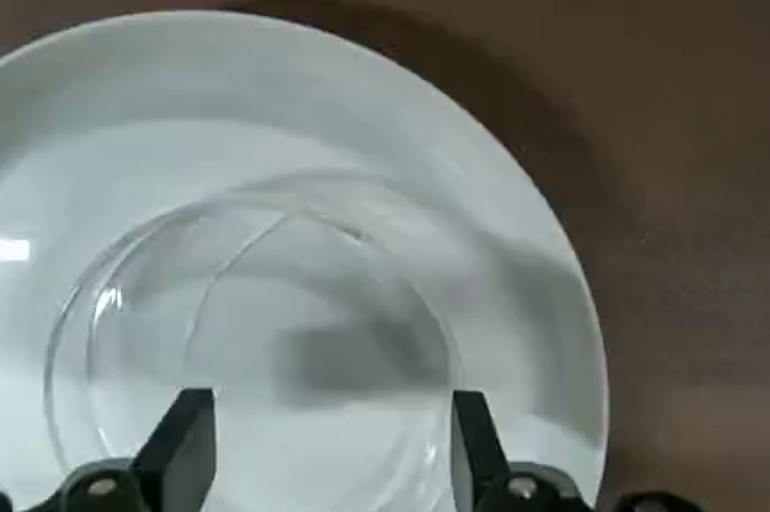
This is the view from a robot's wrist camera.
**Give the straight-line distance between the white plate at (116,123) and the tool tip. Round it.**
I estimate 9 centimetres.

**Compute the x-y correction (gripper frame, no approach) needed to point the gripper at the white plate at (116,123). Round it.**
The gripper should go 5 centimetres to the left and 7 centimetres up.

